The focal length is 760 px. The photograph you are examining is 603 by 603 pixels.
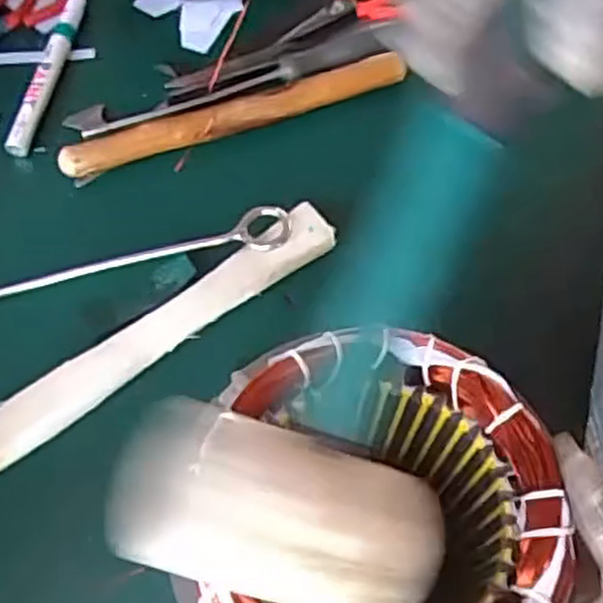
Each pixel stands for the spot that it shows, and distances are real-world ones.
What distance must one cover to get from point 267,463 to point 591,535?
0.129m

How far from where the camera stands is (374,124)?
1.749ft

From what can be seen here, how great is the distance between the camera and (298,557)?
8.22 inches

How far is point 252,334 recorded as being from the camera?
477 mm

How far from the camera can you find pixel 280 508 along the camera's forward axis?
206 millimetres

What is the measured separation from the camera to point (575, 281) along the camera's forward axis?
19.62 inches

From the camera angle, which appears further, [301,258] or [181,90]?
[181,90]

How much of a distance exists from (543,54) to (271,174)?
0.324 meters

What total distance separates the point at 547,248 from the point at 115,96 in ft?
1.052

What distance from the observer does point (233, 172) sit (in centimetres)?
52.2

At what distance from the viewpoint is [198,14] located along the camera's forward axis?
1.914ft

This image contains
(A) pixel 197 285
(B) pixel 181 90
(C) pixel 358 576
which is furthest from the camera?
(B) pixel 181 90

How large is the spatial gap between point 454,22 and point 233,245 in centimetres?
28.1

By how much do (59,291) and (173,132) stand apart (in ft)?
0.438

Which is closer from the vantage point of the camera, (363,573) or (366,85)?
(363,573)

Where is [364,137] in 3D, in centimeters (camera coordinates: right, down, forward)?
(4.4, -11.3, 53.0)

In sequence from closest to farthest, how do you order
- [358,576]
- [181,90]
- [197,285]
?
[358,576], [197,285], [181,90]

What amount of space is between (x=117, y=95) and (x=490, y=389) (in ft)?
1.268

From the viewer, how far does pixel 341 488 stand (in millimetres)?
216

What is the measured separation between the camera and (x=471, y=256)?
503 mm

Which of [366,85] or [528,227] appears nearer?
[528,227]

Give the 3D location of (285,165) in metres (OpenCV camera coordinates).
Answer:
(-0.011, -0.094, 0.526)

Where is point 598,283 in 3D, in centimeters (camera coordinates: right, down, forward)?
(19.5, -1.2, 49.7)
